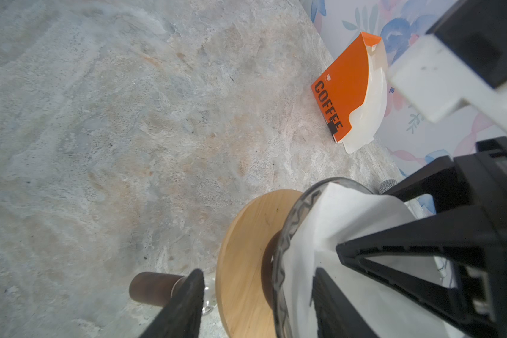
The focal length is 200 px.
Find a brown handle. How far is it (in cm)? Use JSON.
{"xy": [151, 288], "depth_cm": 15.9}
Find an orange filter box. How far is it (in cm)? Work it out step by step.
Pixel: (345, 86)
Endpoints: (331, 64), (384, 114)
Apparent span = sqrt((384 - 331)**2 + (114 - 64)**2) = 73 px
Real span ~ 12.6 cm
Depth = focal length * real span / apparent span = 200 * 12.6 / 73 = 34.5 cm
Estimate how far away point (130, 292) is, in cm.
17.3
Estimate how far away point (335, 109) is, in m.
0.39
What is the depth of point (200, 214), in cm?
25.1
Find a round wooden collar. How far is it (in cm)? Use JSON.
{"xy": [243, 259], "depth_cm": 13.9}
